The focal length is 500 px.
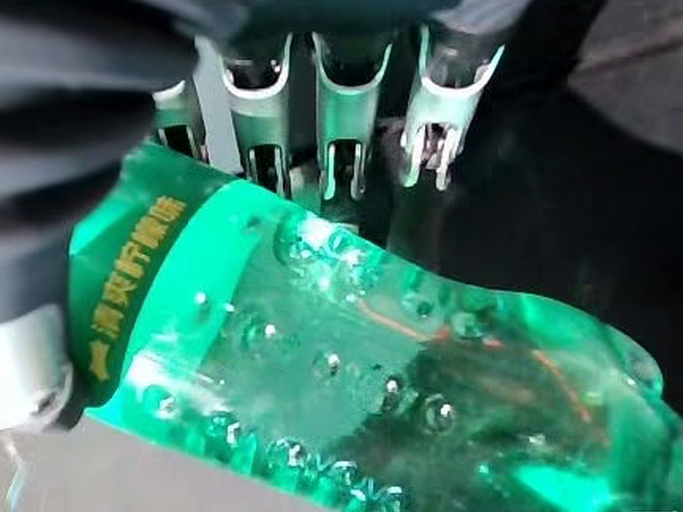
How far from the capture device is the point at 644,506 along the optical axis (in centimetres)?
10.0

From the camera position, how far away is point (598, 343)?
4.28 inches

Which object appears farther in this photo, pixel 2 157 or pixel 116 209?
pixel 116 209

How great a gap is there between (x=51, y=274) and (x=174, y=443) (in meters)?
0.05

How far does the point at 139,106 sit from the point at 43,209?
0.02 meters

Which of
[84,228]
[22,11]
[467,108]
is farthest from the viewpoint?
[467,108]

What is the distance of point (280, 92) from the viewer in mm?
135

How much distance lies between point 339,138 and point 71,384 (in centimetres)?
9.7

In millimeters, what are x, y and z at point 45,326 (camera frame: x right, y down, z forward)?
(-45, 11, 70)

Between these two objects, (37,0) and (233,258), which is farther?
(233,258)

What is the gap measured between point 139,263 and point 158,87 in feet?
0.14

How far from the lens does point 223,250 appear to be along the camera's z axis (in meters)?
0.10

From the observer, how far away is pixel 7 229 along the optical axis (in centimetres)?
5.3

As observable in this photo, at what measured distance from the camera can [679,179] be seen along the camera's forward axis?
7.67 inches

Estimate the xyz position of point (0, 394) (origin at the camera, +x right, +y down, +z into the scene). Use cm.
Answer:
(-5.5, 2.2, 7.2)

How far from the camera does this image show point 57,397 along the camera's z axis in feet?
0.27

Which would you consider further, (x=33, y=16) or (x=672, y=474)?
(x=672, y=474)

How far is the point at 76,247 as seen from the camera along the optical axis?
3.61 inches

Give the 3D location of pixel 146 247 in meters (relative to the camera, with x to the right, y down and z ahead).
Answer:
(-0.039, -0.002, 0.095)

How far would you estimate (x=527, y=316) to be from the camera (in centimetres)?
11.1

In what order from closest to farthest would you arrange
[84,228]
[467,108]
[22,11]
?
[22,11] < [84,228] < [467,108]
